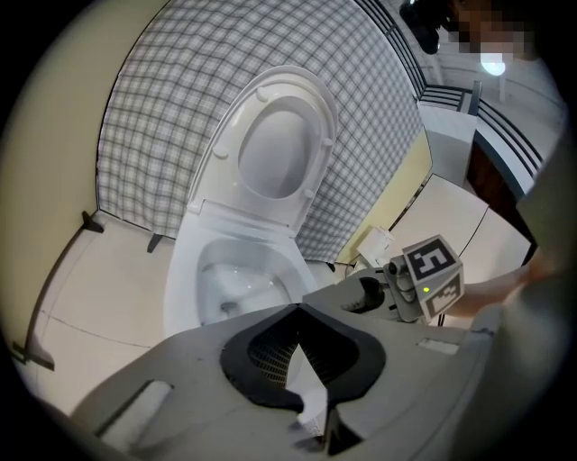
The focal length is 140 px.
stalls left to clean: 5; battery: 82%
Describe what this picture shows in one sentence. A fisheye view over a gray and black gripper shows a white toilet with its lid raised, in front of a plaid-patterned panel on a light tiled floor.
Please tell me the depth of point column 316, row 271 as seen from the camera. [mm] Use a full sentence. By my estimate, point column 316, row 271 is 1220 millimeters from the camera.
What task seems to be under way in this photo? A hand-held gripper seems to be working in a bathroom, possibly to clean or close the toilet.
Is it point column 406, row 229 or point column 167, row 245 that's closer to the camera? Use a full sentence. Of point column 406, row 229 and point column 167, row 245, nearest the camera position is point column 167, row 245.
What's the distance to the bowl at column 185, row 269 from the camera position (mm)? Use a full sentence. In this image, the depth of the bowl at column 185, row 269 is roughly 202 millimeters.
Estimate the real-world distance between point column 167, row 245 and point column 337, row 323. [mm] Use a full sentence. The straight-line distance between point column 167, row 245 and point column 337, row 323 is 935 millimeters.
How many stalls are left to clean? 5 stalls
